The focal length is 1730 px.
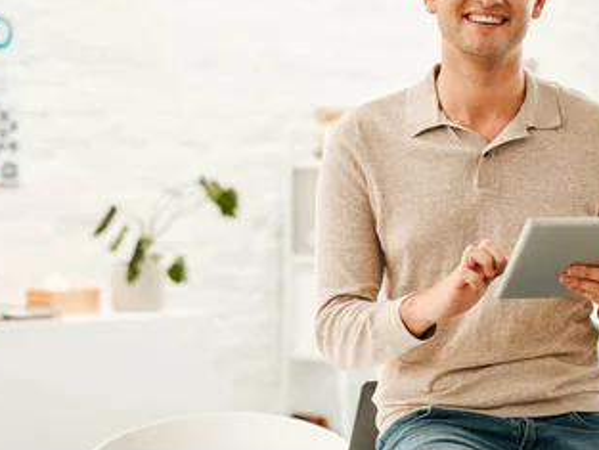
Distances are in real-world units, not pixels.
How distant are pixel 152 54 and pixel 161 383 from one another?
129cm

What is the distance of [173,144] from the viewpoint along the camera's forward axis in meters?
6.26

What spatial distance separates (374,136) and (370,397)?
1.34 ft

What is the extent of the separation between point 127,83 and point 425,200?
360 centimetres

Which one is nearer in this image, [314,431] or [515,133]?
[515,133]

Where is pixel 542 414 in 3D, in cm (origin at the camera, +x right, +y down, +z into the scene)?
(36, 28, 253)

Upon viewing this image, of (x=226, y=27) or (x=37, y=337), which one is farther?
(x=226, y=27)

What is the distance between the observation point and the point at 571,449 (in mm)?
2463

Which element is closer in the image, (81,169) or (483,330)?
(483,330)

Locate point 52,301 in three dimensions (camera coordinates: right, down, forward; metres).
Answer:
(-0.79, 0.24, 5.54)

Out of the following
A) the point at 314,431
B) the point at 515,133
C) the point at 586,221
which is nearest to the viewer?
the point at 586,221

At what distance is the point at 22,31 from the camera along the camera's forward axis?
5773mm

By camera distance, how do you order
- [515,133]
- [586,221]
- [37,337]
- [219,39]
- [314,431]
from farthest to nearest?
[219,39]
[37,337]
[314,431]
[515,133]
[586,221]

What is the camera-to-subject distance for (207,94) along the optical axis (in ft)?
20.9

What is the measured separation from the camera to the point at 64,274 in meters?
5.90

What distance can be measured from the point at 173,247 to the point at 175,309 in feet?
1.15

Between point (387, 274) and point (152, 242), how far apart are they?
320cm

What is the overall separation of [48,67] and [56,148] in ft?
0.90

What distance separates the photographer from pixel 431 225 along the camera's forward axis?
104 inches

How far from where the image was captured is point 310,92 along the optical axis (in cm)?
670

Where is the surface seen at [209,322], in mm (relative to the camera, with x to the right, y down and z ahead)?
(-301, 327, 5795)

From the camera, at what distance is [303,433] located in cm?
324

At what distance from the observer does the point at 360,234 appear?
267 cm
